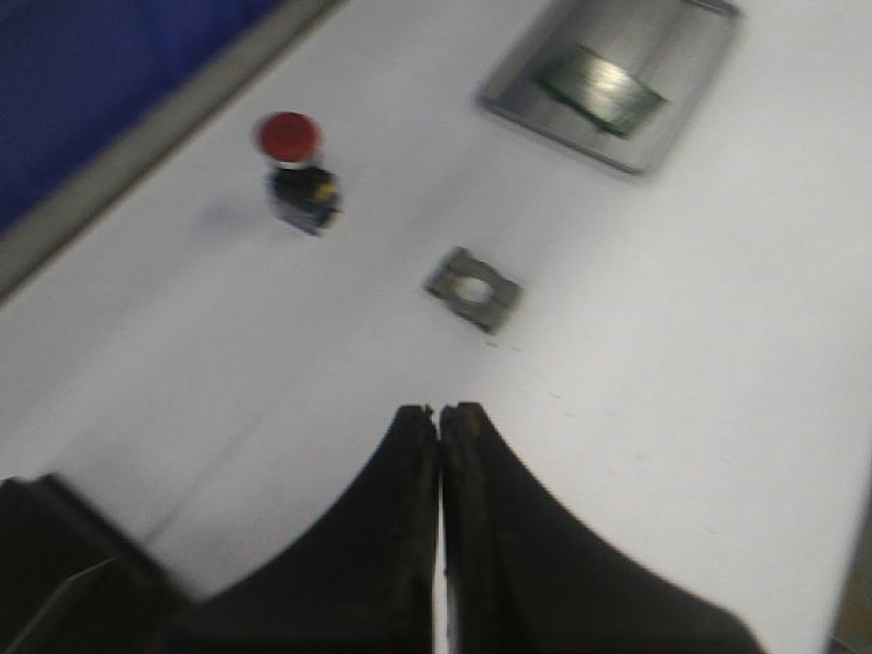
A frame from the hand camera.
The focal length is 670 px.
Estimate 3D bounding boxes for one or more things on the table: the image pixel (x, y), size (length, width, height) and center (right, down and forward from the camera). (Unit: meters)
1. small jar with red lid: [304, 194], [0.039, 0.036, 0.080], [-0.088, -0.094, 0.432] m

